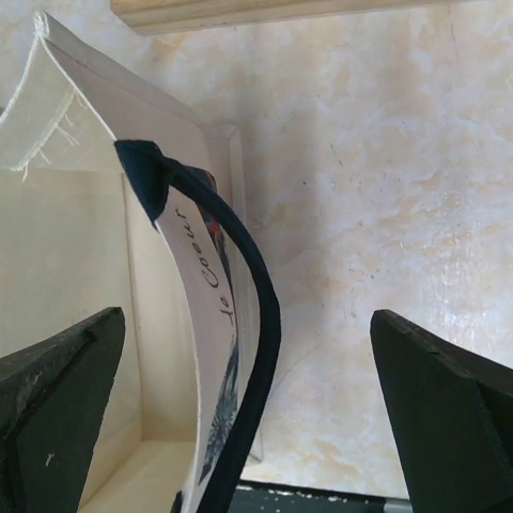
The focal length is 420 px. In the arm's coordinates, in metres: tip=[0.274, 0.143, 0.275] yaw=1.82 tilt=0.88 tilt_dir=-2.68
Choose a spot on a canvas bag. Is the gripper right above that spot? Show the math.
Canvas bag: at (43, 245)
Where the gripper would land: (316, 277)
Error right in the picture ≈ -0.204 m
Error up in the picture ≈ 0.027 m
Picture right, in the arm's axes = (cos(yaw), sin(yaw)) = (cos(1.82), sin(1.82)) = (-0.247, 0.969)
Picture up, in the arm's axes = (-sin(yaw), cos(yaw)) = (-0.969, -0.247)
Move = error right × picture right + error up × picture up = -0.204 × (-0.247, 0.969) + 0.027 × (-0.969, -0.247) = (0.024, -0.204) m
New position = tip + move = (0.274, 0.143) + (0.024, -0.204) = (0.298, -0.061) m
Length of the move = √(0.024² + (-0.204)²) = 0.205 m
Lined up (within 0.02 m)? 0.205 ≥ 0.02, so no
